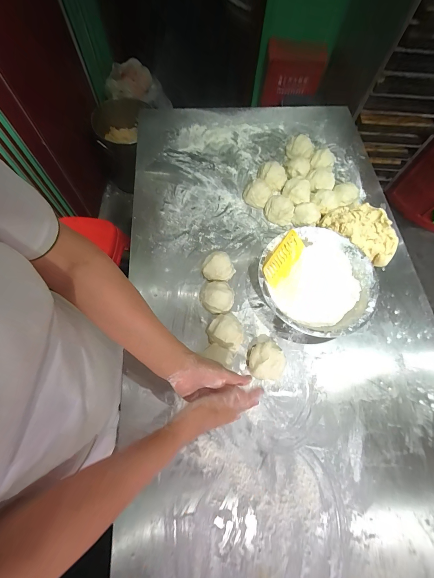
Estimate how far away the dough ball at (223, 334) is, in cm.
59.5
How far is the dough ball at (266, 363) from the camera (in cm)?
57.7
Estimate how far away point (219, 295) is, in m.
0.600
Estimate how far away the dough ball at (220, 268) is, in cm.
65.5
